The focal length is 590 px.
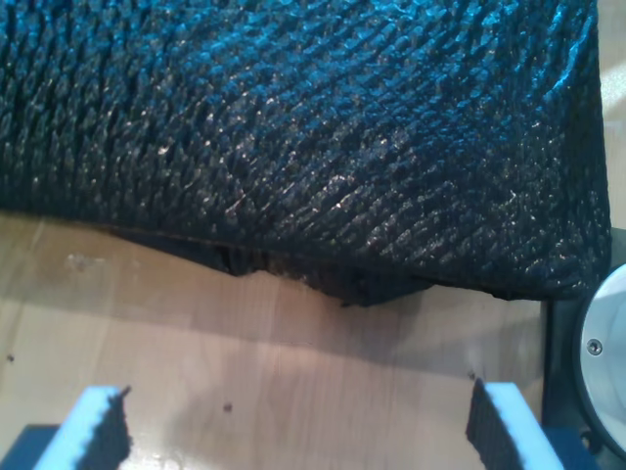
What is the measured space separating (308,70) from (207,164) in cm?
6.1

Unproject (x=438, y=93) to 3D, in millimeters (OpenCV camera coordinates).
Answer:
(54, -63, 260)

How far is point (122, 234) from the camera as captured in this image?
0.32 metres

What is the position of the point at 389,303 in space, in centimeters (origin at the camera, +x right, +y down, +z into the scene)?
(4.1, 3.5, 32.7)

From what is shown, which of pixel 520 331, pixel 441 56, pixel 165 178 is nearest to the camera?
pixel 165 178

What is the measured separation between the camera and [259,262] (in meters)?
0.32

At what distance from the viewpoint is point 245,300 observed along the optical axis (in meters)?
0.32

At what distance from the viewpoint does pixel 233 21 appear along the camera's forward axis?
263 mm

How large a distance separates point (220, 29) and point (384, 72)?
2.90 inches

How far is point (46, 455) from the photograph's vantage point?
10.3 centimetres

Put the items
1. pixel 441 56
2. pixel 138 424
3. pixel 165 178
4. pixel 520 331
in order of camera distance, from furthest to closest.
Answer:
1. pixel 520 331
2. pixel 138 424
3. pixel 441 56
4. pixel 165 178

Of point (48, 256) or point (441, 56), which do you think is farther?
point (48, 256)

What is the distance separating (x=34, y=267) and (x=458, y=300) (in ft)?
0.74

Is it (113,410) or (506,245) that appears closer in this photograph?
(113,410)

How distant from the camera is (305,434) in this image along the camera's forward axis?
0.30 m

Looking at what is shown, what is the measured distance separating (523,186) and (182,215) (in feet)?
0.46

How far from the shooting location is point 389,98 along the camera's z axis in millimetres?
256

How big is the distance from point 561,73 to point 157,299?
0.23 metres

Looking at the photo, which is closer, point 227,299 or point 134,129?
point 134,129

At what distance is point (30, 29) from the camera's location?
0.25 meters

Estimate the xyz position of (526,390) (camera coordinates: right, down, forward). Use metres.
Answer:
(0.114, 0.081, 0.324)

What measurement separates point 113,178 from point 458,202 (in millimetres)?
139

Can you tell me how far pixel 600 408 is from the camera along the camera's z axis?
310 mm
